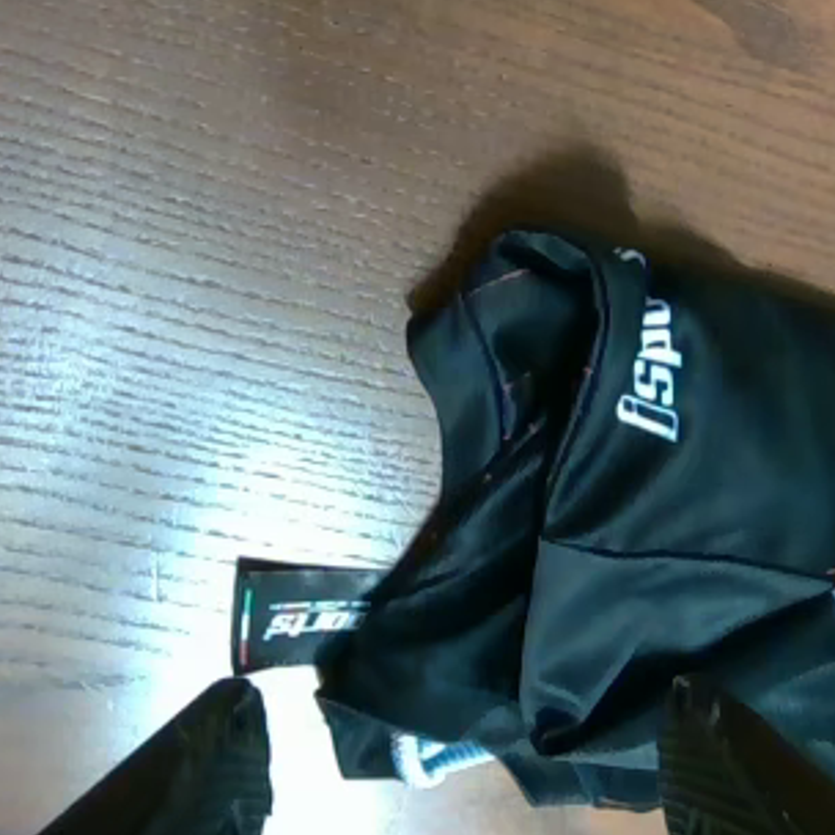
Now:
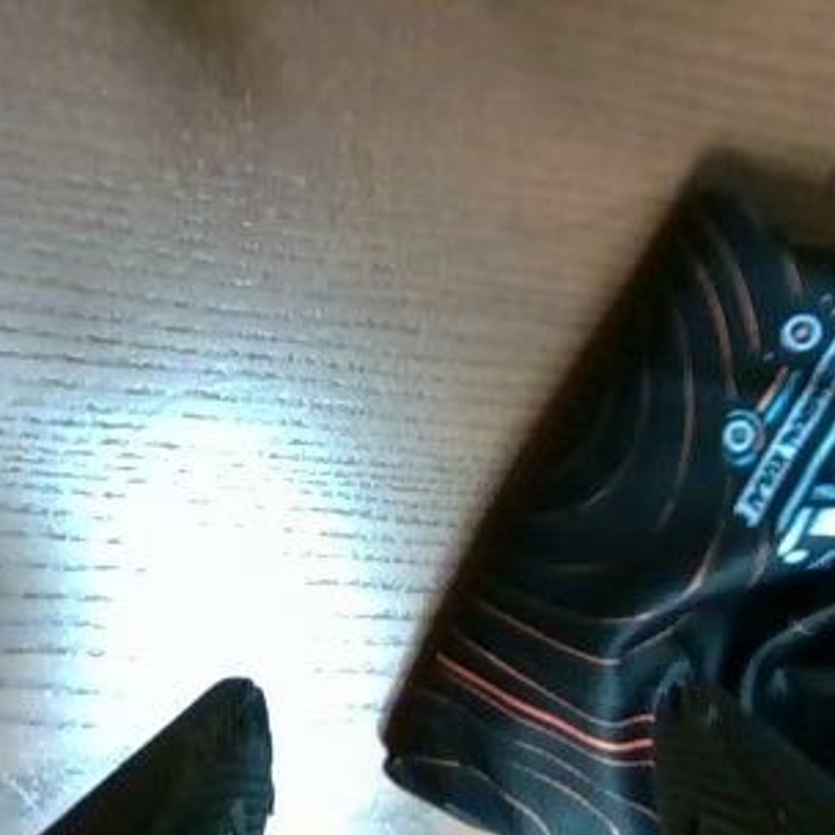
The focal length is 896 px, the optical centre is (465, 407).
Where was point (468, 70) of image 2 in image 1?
[715, 185]
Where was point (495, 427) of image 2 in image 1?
hidden
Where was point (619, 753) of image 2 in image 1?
hidden
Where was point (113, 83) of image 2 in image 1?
[447, 172]
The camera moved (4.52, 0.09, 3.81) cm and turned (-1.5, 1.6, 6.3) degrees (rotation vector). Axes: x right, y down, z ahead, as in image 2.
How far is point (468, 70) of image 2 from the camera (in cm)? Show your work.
Match in image 1: (715, 185)
Lens distortion: small
Without the rotation = (715, 185) rotated by (1.5, -1.6, -6.3) degrees = (663, 137)
Shift in x = 663 − 468 = 195 px
Pixels from centre = 663 − 465 = 198 px
Depth = (focal length × move right − pixels from centre × move ahead) ÷ shift = (896 × 4.52 − 198 × 3.81) ÷ 195 = (4049.92 − 754.38) ÷ 195 = 3295.54 ÷ 195 = 16.9 cm
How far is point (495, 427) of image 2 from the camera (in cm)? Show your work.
Match in image 1: hidden, so can't triangulate
Depth by eye ≈ 19.9 cm
